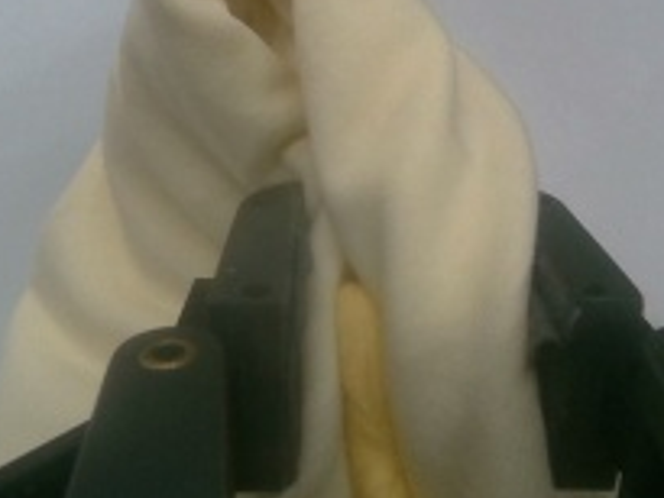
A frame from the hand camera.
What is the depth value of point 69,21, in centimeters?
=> around 24.5 cm
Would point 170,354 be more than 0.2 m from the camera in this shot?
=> nope
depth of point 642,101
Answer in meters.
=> around 0.282 m
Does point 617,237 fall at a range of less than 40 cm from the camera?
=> yep
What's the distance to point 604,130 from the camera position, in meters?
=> around 0.270 m
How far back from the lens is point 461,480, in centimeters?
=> around 7.9 cm
